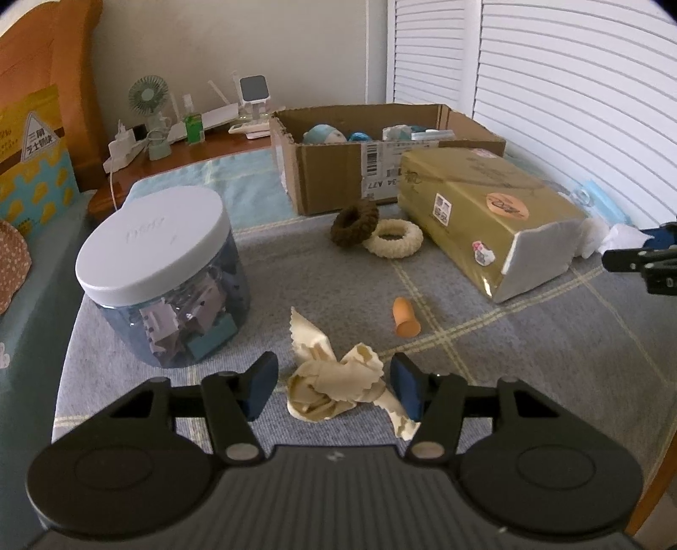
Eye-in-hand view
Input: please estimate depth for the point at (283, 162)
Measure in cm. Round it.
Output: 29 cm
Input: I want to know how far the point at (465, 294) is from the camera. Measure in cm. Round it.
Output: 20 cm
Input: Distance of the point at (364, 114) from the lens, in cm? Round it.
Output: 34 cm
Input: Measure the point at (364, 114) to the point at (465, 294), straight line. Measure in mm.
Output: 261 mm
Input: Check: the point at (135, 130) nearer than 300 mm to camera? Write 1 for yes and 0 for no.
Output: 0
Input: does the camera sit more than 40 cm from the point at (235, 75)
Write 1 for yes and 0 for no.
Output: 1
